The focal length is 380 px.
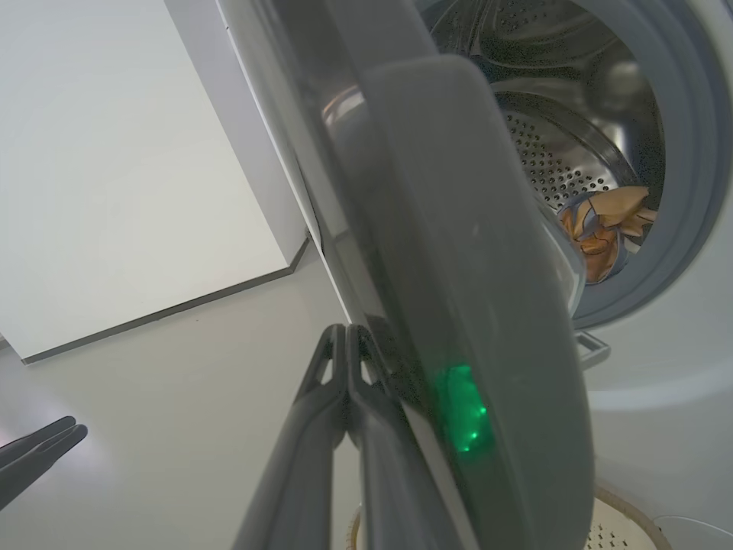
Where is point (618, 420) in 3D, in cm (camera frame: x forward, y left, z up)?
(34.8, -23.0, -13.3)

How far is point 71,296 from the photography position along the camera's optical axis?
6.135 feet

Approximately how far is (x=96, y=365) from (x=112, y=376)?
26.7 centimetres

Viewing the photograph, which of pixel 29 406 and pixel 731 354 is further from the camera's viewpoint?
pixel 29 406

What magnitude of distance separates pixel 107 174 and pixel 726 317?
79.28 inches

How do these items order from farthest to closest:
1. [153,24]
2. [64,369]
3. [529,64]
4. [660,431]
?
[64,369], [153,24], [529,64], [660,431]

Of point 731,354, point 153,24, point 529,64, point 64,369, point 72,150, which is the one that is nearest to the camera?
point 731,354

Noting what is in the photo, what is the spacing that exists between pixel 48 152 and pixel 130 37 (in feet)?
2.131

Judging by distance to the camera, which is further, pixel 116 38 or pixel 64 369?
pixel 64 369

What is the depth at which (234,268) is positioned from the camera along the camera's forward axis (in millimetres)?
1821

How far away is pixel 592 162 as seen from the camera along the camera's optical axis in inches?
23.72

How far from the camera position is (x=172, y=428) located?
3.344 feet

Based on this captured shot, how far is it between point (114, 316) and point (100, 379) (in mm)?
492

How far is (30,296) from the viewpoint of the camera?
187.6cm

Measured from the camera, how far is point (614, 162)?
1.899 feet

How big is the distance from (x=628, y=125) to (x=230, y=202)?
4.925 feet

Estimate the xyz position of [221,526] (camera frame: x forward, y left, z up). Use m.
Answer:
(0.659, 0.281, -0.486)

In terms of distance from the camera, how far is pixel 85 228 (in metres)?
1.714

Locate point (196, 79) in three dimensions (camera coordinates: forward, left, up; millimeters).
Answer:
(1470, 673, 768)

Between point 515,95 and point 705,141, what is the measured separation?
468 millimetres

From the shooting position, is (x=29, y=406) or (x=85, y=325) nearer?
(x=29, y=406)

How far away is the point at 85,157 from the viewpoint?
1582 mm

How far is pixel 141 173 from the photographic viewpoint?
5.291 feet
